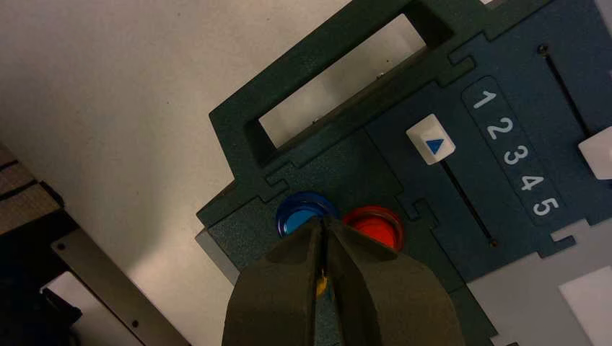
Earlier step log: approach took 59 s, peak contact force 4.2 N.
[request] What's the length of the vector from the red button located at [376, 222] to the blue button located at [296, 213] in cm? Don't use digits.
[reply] four centimetres
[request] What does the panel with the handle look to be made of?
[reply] Dark textured plastic
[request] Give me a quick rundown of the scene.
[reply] A gripper with dark fingers is over a dark panel with a handle, right by a blue and a red round button. The panel also has a white slider knob with a blue triangle next to the numbers 1 to 5, plus part of another white knob at the right edge. It all sits on a pale surface, with some dark and metallic hardware at the lower left.
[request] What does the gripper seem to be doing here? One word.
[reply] Pressing
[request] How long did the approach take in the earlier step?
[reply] The approach took 59 s.
